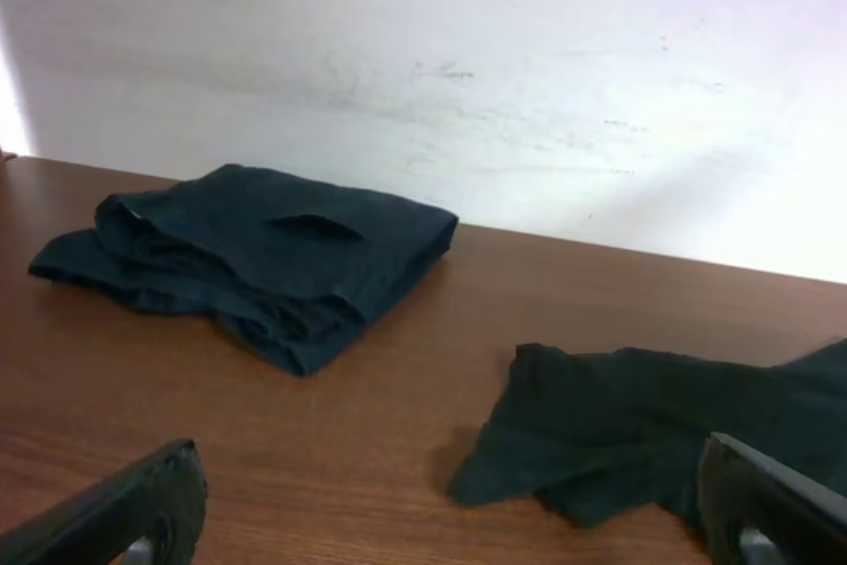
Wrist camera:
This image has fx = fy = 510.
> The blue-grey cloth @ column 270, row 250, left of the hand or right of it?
Left
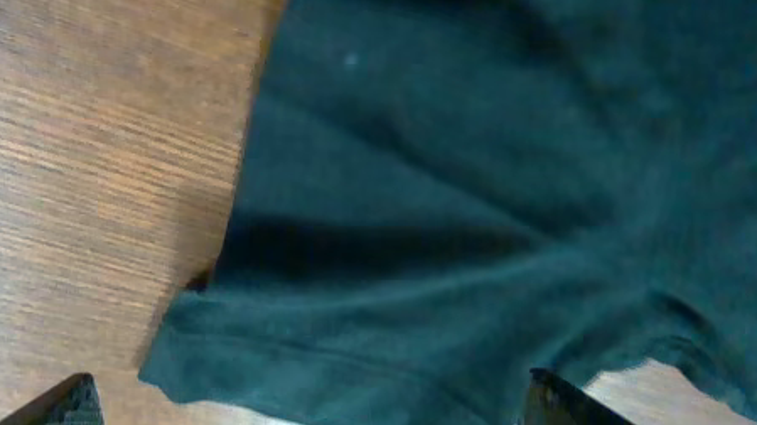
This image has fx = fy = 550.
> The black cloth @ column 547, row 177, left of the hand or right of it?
Right
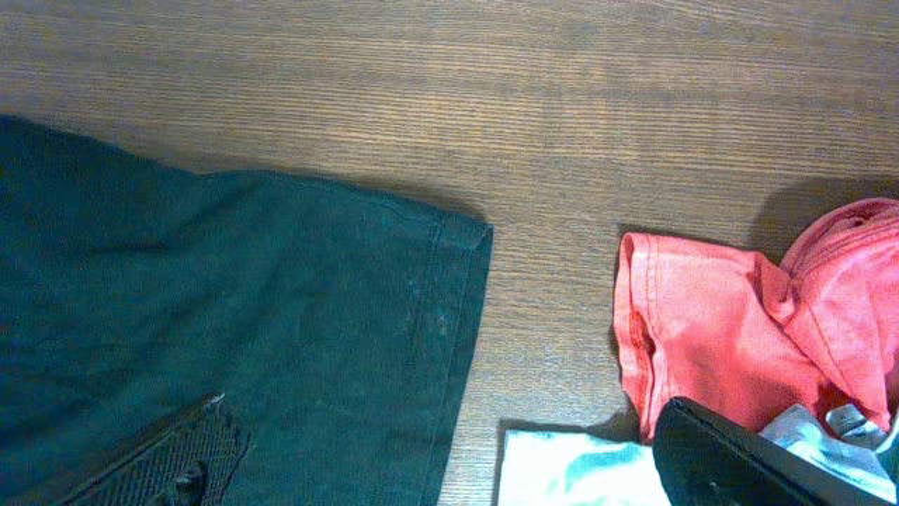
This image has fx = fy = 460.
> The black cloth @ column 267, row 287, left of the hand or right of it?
Left
